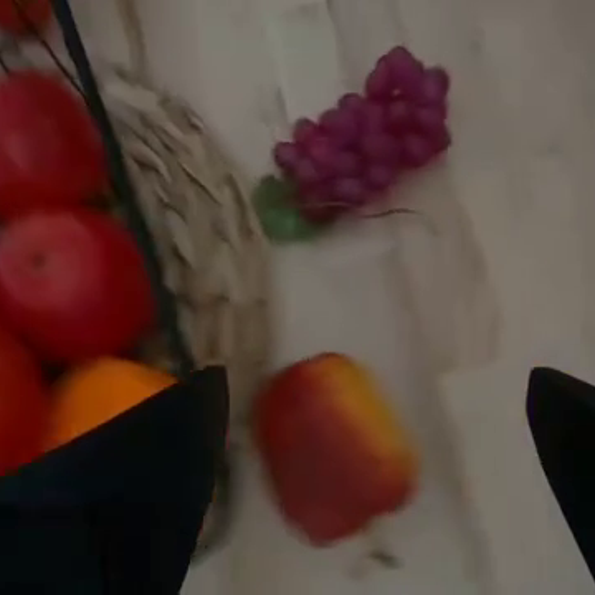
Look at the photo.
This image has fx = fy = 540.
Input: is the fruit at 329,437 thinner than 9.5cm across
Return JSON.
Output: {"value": true}
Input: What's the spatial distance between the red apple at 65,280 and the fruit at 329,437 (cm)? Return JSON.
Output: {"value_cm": 14}
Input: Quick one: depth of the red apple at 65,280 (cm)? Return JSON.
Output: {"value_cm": 24}
